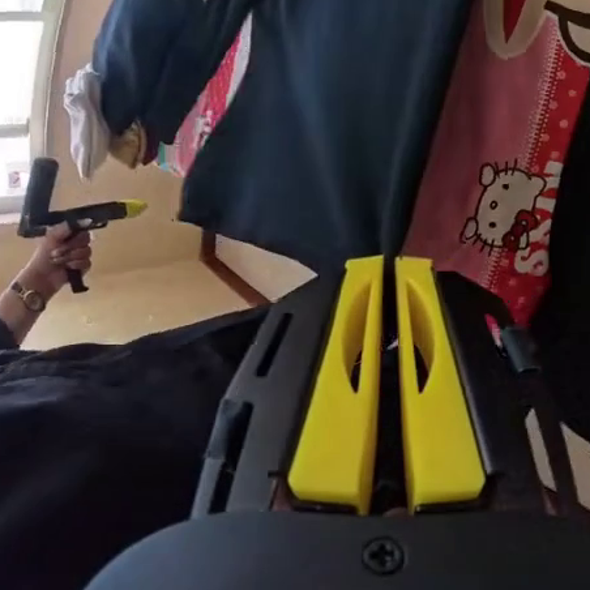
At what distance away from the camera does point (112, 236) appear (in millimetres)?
1720

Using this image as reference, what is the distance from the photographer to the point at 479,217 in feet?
0.956

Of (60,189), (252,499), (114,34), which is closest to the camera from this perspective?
(252,499)

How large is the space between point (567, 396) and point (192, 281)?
1.798 m

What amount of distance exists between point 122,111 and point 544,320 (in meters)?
0.889

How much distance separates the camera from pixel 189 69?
68.6 centimetres

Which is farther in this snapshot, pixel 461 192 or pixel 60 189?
pixel 60 189

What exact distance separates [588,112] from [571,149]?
34 millimetres

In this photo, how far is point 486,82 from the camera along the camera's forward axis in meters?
0.265

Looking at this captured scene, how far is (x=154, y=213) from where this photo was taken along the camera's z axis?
179.9 centimetres

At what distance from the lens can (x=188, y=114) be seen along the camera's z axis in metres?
0.739

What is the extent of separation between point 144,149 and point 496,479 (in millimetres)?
1009

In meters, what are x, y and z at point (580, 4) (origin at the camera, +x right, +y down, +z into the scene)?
(0.223, -0.247, 0.178)

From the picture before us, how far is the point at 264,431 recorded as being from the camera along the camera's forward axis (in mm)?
72

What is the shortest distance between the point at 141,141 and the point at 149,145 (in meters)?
0.029

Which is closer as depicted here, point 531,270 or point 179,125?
point 531,270

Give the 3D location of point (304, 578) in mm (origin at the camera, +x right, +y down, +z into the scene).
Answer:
(-1, 41, 45)

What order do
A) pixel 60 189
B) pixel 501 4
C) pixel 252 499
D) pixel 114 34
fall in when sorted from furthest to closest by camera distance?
1. pixel 60 189
2. pixel 114 34
3. pixel 501 4
4. pixel 252 499

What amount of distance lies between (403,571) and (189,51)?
0.857m

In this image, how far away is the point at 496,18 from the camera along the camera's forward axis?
0.792 feet

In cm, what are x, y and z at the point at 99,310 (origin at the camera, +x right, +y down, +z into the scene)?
(-83.9, 7.1, 148.4)

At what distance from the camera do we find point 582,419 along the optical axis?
219 millimetres
